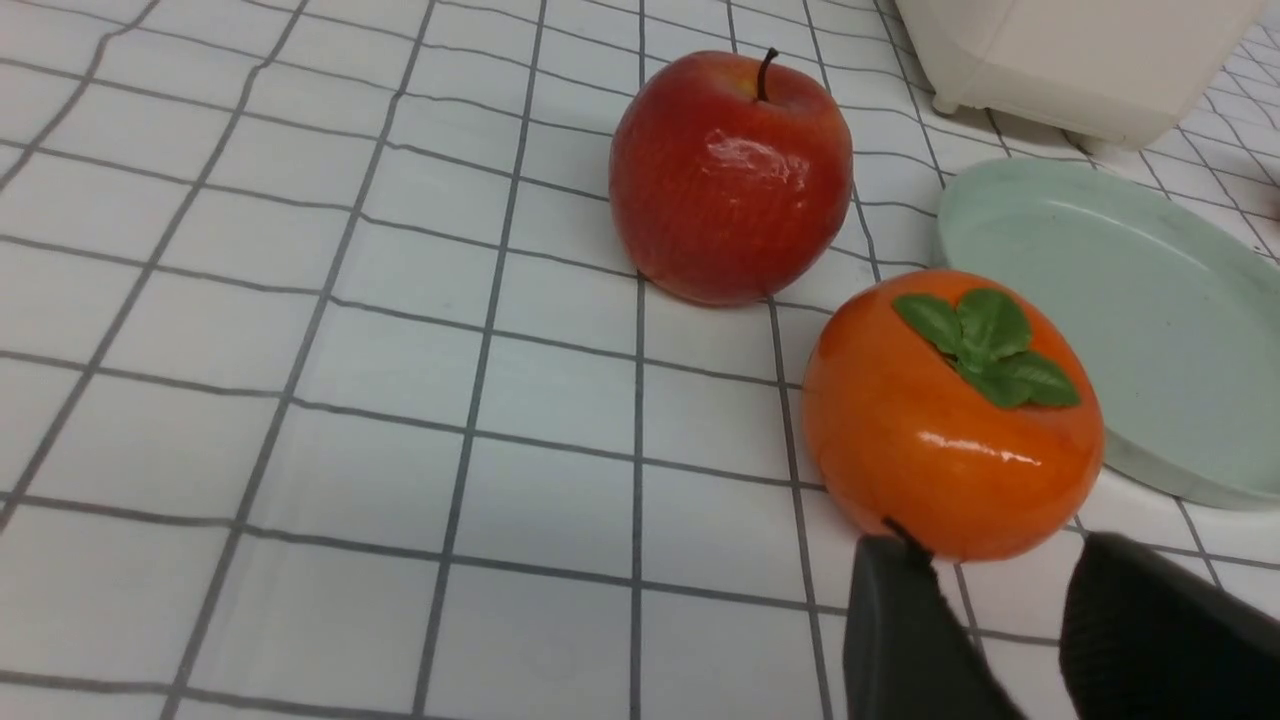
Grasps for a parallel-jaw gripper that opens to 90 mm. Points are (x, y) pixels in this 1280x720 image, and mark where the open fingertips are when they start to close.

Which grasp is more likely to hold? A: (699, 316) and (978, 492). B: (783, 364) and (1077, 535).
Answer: B

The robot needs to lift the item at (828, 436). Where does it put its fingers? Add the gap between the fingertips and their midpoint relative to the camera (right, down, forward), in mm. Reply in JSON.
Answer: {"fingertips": [[803, 336], [1074, 534]], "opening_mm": 90, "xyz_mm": [81, 17, 255]}

